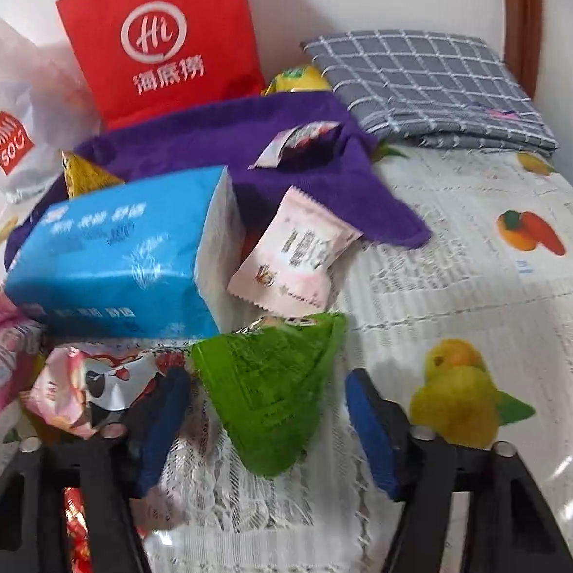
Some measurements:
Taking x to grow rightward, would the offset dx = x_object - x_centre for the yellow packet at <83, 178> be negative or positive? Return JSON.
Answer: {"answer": "negative"}
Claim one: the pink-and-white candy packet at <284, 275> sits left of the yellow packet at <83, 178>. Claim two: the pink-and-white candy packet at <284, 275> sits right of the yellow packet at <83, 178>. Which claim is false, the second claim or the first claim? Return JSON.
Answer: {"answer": "the first claim"}
